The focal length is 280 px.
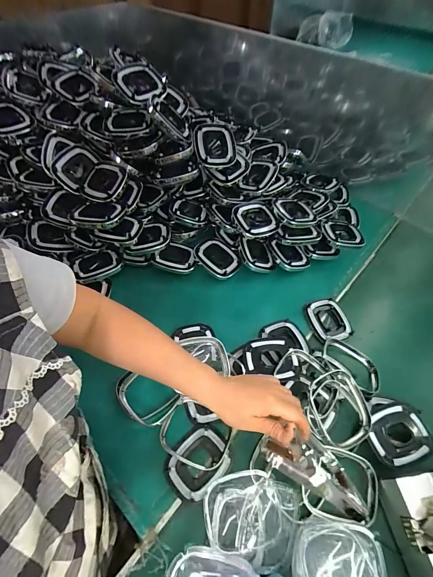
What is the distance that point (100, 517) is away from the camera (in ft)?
1.20

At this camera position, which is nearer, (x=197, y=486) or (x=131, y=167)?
(x=197, y=486)

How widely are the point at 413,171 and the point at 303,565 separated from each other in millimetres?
1091

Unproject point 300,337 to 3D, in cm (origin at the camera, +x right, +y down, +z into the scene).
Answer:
(18.3, 10.6, 61.5)

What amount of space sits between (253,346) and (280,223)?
0.32m

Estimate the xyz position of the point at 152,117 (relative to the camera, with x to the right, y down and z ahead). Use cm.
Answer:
(-14.4, -38.6, 63.6)

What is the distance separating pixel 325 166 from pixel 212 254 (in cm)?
54.9

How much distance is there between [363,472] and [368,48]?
2.49m

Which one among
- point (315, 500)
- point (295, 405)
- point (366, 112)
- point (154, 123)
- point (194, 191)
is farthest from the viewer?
point (366, 112)

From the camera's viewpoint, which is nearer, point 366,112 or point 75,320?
point 75,320

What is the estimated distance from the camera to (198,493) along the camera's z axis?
451mm

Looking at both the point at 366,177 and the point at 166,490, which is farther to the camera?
the point at 366,177

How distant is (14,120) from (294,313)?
83.9cm

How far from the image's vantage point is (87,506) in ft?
1.13

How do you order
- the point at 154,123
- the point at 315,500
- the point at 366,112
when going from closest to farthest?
the point at 315,500 → the point at 154,123 → the point at 366,112

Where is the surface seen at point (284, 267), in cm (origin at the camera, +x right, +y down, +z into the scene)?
(16.8, -5.2, 70.2)

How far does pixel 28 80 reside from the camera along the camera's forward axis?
2.520 ft

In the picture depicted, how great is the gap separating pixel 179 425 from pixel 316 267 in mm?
481

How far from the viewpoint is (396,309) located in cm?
68.9

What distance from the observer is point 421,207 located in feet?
2.88

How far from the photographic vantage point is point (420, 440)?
489 millimetres

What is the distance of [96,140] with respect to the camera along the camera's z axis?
0.70 meters

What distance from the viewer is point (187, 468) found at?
18.49 inches
